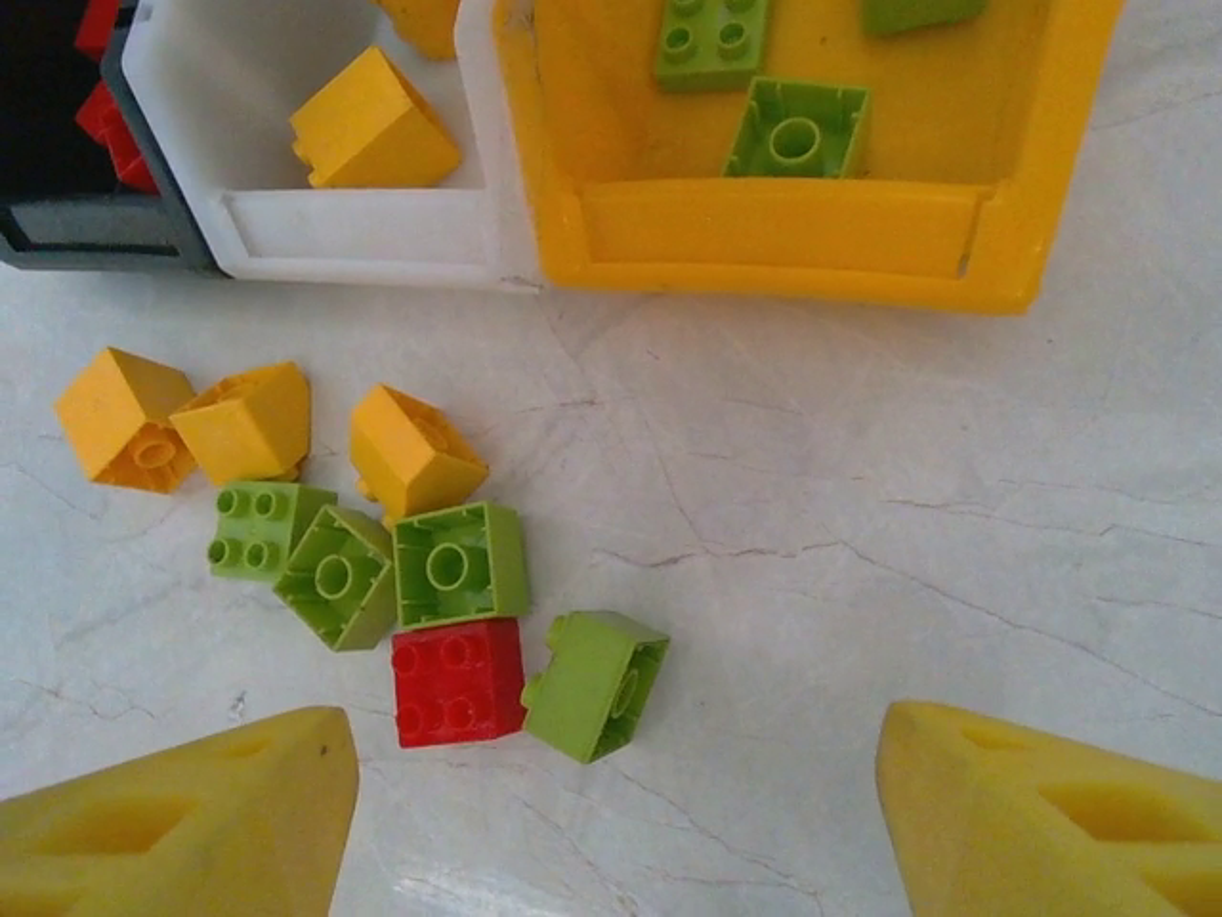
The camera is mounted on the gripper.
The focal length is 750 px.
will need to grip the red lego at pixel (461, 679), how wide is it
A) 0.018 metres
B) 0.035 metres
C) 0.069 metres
B)
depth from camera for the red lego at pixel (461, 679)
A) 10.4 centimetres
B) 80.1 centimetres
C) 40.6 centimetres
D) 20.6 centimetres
D)
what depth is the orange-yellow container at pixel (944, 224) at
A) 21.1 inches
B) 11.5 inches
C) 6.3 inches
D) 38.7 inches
C)
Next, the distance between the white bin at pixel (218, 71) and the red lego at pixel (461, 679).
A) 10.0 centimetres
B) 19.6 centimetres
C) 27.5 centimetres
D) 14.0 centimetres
B)
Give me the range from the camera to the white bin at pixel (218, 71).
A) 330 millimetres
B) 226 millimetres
B)
